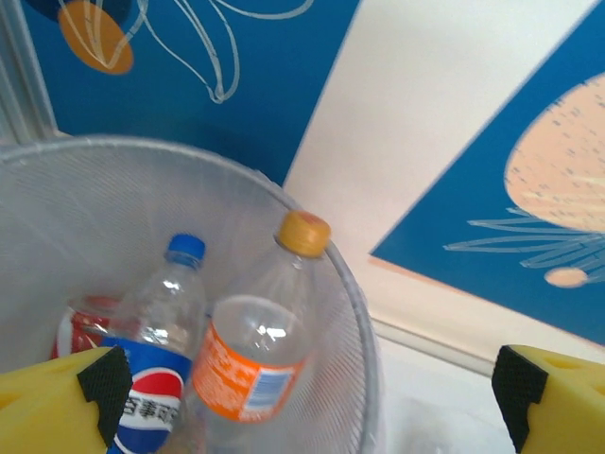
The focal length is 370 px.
### Suppose two grippers wait at opposite side edges of the image. Which one, right or left, has the shorter reach to the blue-capped bottle at <156, 331>? Answer in JSON.
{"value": "left"}

### If crop_x is updated from the blue-capped bottle at <156, 331>'s center x to the orange-labelled bottle at <248, 355>'s center x, does the crop move toward the right or left? Answer in JSON.
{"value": "right"}

